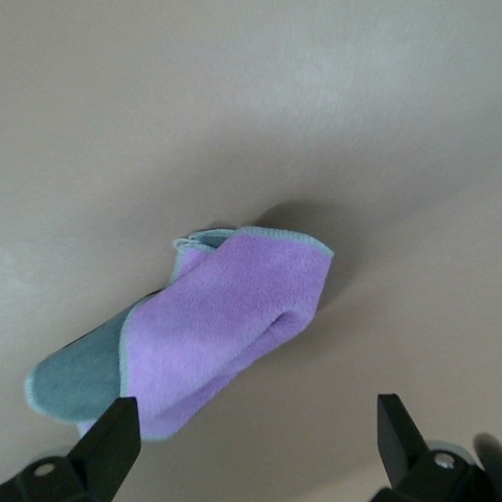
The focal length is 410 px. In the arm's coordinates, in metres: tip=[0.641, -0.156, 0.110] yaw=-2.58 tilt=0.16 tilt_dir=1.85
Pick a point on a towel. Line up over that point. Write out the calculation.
Towel: pixel (243, 292)
Spot straight below the gripper: (272, 313)
Offset right in the image: about -0.019 m
Offset up in the image: about 0.012 m
Image right, in the arm's axes = (cos(yaw), sin(yaw)) = (cos(-2.58), sin(-2.58)) = (-0.846, -0.533)
Image up, in the arm's axes = (-sin(yaw), cos(yaw)) = (0.533, -0.846)
Move = offset right * image right + offset up * image up = -0.019 * (-0.846, -0.533) + 0.012 * (0.533, -0.846) = (0.022, 0.000) m
Goal = tip + move = (0.641, -0.156) + (0.022, 0.000) = (0.663, -0.156) m
Distance to move = sqrt(0.022^2 + 0.000^2) = 0.022 m
Lined up to begin with (within 0.02 m)? 0.022 >= 0.02, so no
